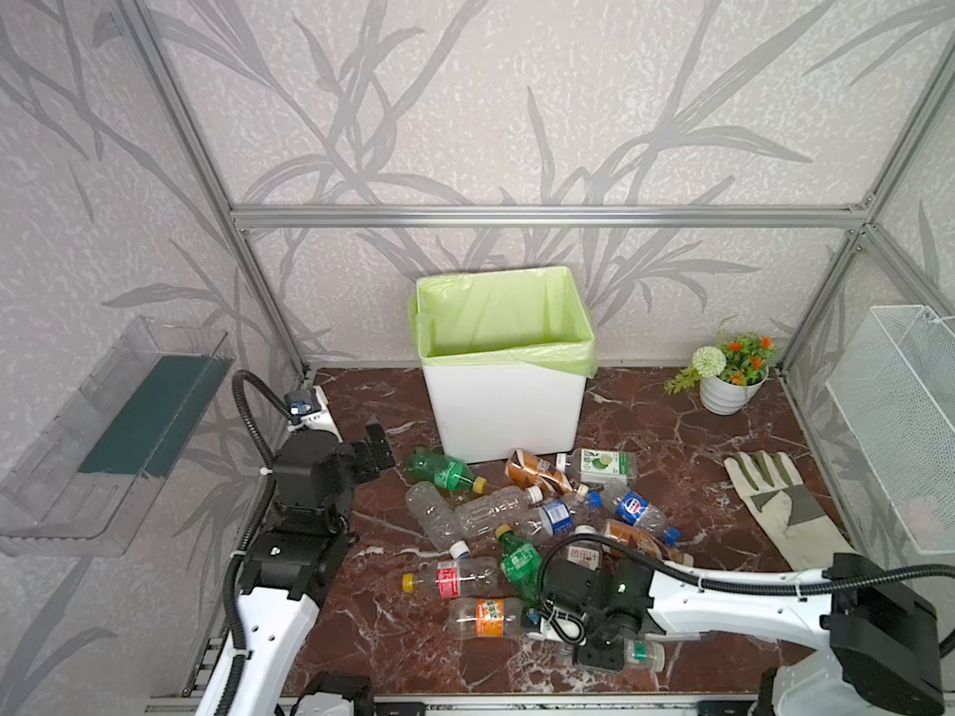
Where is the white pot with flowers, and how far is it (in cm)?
(725, 374), 104.6 cm
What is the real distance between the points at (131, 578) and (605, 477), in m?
0.786
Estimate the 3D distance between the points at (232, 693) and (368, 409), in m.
0.783
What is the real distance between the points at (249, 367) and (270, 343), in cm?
10.7
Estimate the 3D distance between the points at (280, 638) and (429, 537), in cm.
46.0
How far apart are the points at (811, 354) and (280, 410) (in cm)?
114.4
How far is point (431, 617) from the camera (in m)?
0.860
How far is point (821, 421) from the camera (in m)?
1.168
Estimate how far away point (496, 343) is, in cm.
108.0
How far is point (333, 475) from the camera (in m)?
0.541
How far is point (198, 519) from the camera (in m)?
0.910
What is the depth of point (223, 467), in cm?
98.2
